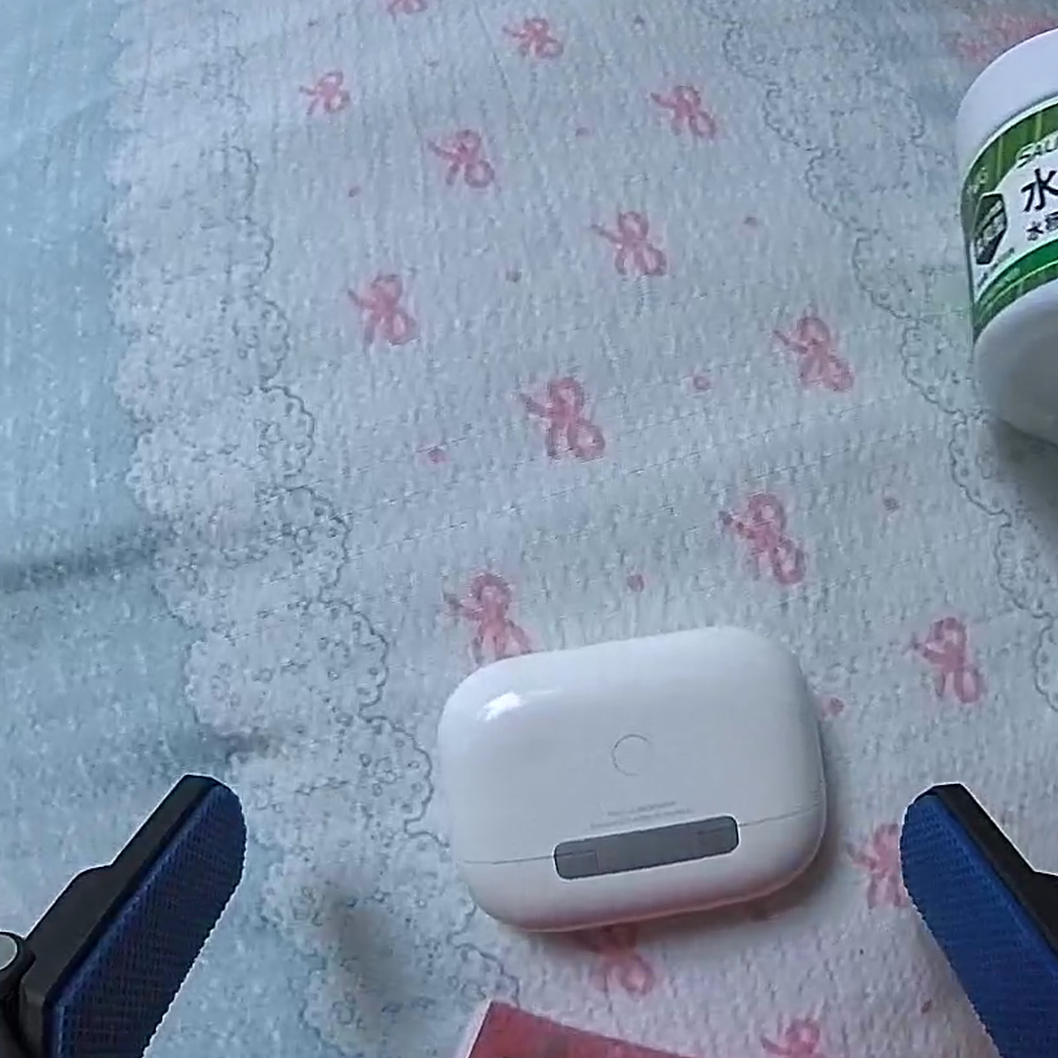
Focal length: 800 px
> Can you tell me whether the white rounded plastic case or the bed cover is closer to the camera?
the white rounded plastic case
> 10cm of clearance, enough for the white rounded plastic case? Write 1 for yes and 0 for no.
1
